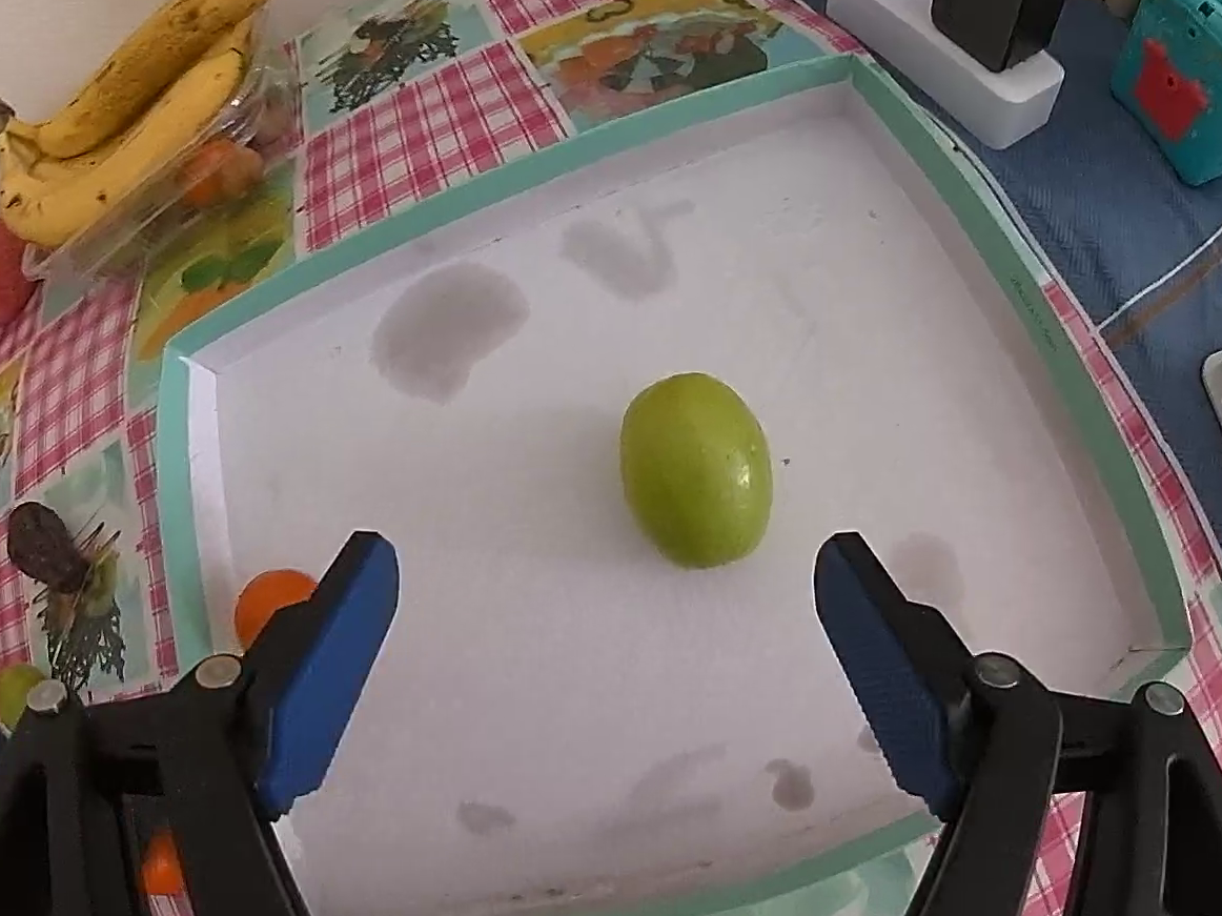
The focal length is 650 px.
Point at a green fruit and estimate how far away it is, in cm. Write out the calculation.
Pixel: (695, 471)
Endpoints: (684, 374), (708, 568)
Span in pixels = sqrt((708 - 684)**2 + (568 - 374)**2) = 195 px
True span ~ 4.9 cm
Depth = focal length * true span / span in pixels = 650 * 4.9 / 195 = 16.3 cm
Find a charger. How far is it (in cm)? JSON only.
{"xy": [974, 38], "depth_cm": 19.7}
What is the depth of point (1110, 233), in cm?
18.9
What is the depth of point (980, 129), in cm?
21.8
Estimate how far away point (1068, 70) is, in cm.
23.0
